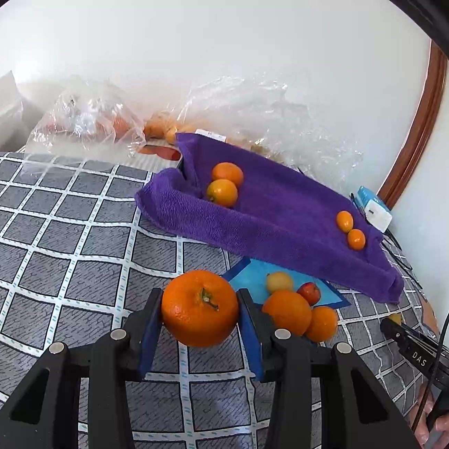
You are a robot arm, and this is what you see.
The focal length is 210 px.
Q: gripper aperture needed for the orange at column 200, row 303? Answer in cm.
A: About 3.8 cm
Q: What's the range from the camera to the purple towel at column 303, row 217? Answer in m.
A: About 0.286 m
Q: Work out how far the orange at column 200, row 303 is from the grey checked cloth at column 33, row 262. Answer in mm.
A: About 132 mm
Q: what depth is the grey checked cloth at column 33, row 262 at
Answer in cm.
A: About 12.6 cm
